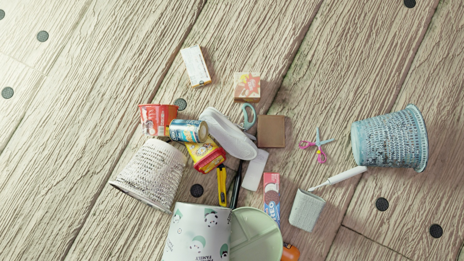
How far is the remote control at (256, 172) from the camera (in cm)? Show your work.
Opposite edges: (261, 149), (248, 189)
True span across the view: about 15.3 cm
Span in pixels = sqrt((261 - 248)^2 + (189 - 149)^2) = 42 px
Focal length: about 330 px
Depth = focal length * true span / span in pixels = 330 * 15.3 / 42 = 120.2 cm
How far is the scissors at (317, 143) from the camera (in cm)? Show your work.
Opposite edges: (300, 141), (326, 160)
True span across the view: about 11.6 cm
Span in pixels = sqrt((326 - 300)^2 + (160 - 141)^2) = 32 px
Depth = focal length * true span / span in pixels = 330 * 11.6 / 32 = 119.6 cm
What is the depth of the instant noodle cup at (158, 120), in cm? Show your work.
Opposite edges: (138, 107), (178, 107)
True span across the view: about 13.8 cm
Span in pixels = 178 - 138 = 40 px
Depth = focal length * true span / span in pixels = 330 * 13.8 / 40 = 113.8 cm
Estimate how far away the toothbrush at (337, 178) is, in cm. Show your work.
Opposite edges: (307, 190), (366, 166)
True span across the view: about 22.3 cm
Span in pixels = sqrt((366 - 307)^2 + (190 - 166)^2) = 64 px
Depth = focal length * true span / span in pixels = 330 * 22.3 / 64 = 115.0 cm
